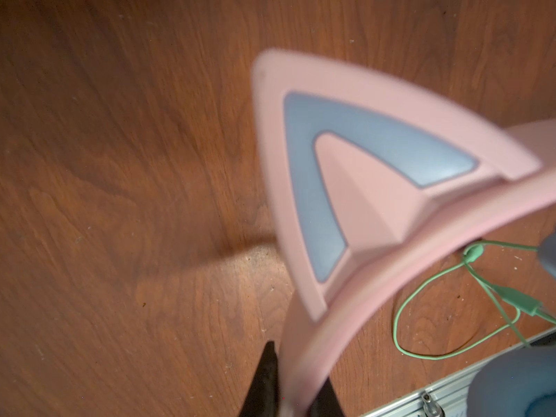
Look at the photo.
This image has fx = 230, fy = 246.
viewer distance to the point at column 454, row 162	0.049m.
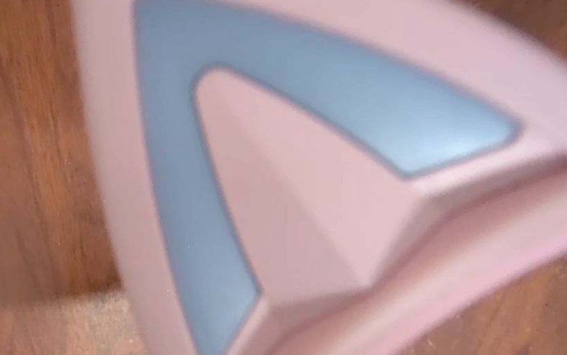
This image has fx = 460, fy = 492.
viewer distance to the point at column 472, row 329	0.239m.
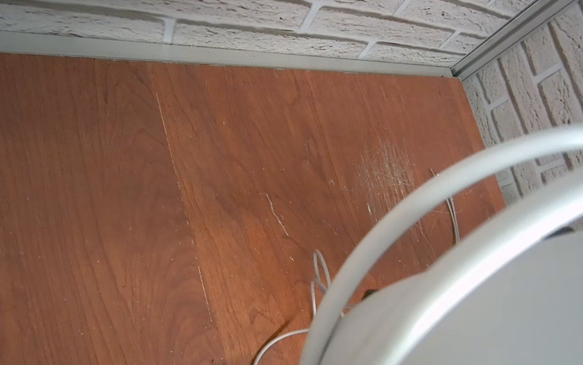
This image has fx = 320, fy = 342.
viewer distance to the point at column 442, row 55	0.650m.
